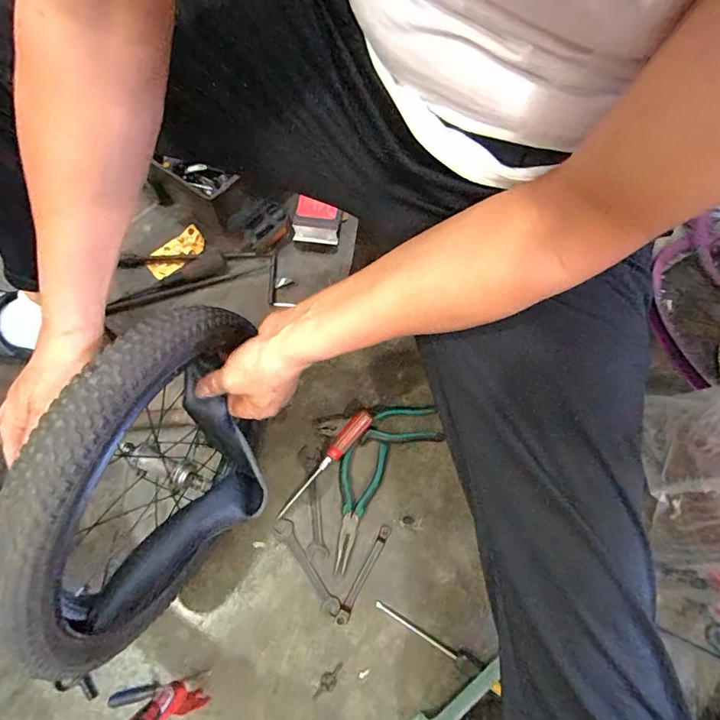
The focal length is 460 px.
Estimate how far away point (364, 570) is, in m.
0.642
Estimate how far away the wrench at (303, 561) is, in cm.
65.0
